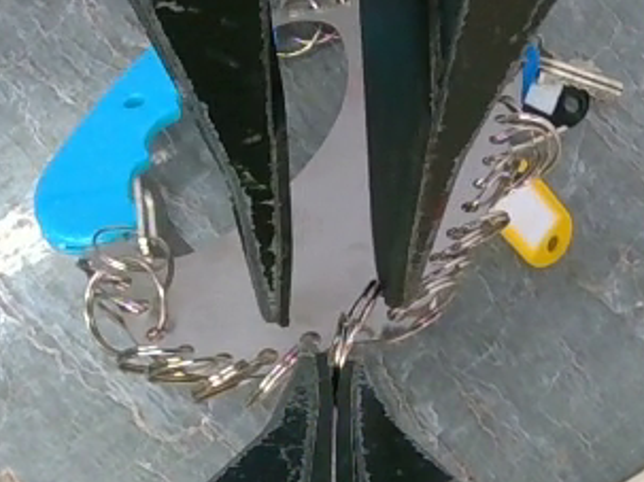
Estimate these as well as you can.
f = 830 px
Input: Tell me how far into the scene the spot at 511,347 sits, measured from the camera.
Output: 27.7 cm
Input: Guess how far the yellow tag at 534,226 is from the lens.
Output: 27.5 cm
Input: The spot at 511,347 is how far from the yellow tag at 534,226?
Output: 4.1 cm
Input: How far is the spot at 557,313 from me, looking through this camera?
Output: 28.0 cm
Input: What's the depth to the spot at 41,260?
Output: 26.8 cm
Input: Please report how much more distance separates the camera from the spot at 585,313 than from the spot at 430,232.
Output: 13.2 cm
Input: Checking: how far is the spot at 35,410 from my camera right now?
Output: 26.1 cm
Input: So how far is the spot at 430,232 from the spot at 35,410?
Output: 16.6 cm
